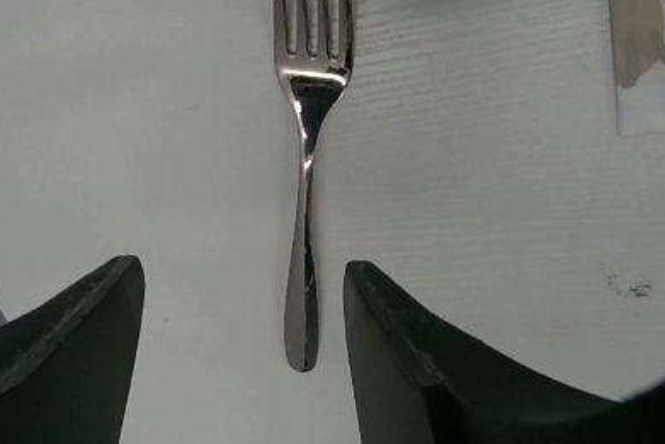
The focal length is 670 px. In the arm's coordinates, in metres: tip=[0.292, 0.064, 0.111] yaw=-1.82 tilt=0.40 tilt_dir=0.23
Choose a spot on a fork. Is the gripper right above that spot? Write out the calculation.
Fork: pixel (308, 159)
Spot straight below the gripper: (305, 106)
Gap right in the picture ≈ 0.001 m
Gap up in the picture ≈ -0.021 m
Picture right, in the arm's axes = (cos(yaw), sin(yaw)) = (cos(-1.82), sin(-1.82)) = (-0.247, -0.969)
Picture up, in the arm's axes = (-sin(yaw), cos(yaw)) = (0.969, -0.247)
Move = gap right × picture right + gap up × picture up = 0.001 × (-0.247, -0.969) + (-0.021) × (0.969, -0.247) = (-0.021, 0.004) m
New position = tip + move = (0.292, 0.064) + (-0.021, 0.004) = (0.271, 0.068) m
Distance to move = √((-0.021)² + 0.004²) = 0.021 m
Lined up (within 0.02 m)? 0.021 ≥ 0.02, so no
